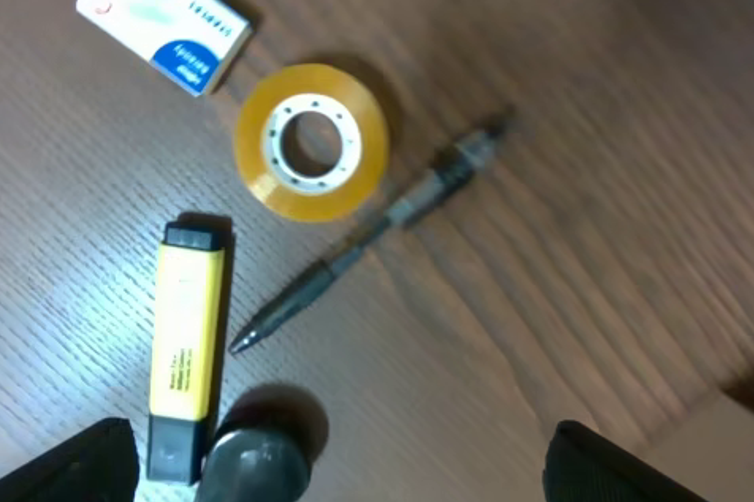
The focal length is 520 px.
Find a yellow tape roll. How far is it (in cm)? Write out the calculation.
Location: (306, 89)
Edge pixels: (311, 65), (311, 220)
Size in pixels = 220 - 65 = 155 px
Real size ≈ 5.5 cm
Distance = focal length * real size / size in pixels = 520 * 5.5 / 155 = 18.5 cm
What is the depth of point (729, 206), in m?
0.204
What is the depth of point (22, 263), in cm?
21.9
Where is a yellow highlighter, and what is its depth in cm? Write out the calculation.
Location: (190, 266)
Edge pixels: (152, 350), (212, 356)
Size in pixels = sqrt((212 - 152)^2 + (356 - 350)^2) = 60 px
Real size ≈ 2.5 cm
Distance = focal length * real size / size in pixels = 520 * 2.5 / 60 = 21.7 cm
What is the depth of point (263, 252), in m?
0.215
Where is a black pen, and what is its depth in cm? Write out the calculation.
Location: (468, 155)
Edge pixels: (238, 352), (511, 118)
Size in pixels = sqrt((511 - 238)^2 + (352 - 118)^2) = 360 px
Real size ≈ 14.6 cm
Distance = focal length * real size / size in pixels = 520 * 14.6 / 360 = 21.1 cm
